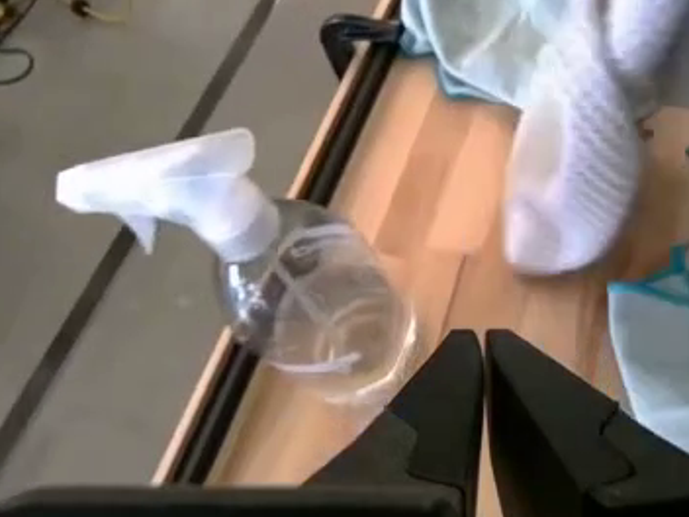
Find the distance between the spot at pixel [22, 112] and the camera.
2.32 meters.
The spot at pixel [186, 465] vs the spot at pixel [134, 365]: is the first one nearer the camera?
Yes.
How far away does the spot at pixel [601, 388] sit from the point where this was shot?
0.39 meters.
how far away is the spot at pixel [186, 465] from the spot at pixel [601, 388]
0.29 meters.
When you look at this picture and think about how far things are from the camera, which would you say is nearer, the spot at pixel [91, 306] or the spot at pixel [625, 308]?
The spot at pixel [625, 308].
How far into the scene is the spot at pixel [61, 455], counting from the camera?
1.60 meters.
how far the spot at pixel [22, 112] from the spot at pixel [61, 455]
1.29 meters.
